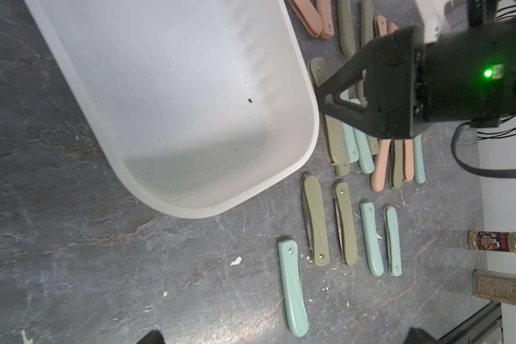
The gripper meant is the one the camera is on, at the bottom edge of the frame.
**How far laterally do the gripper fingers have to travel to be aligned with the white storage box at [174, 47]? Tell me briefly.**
From here, 94 mm to the left.

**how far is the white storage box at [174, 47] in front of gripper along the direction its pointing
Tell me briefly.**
188 mm in the pointing direction.

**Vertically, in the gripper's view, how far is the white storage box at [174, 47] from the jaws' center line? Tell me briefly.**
A correction of 96 mm up.

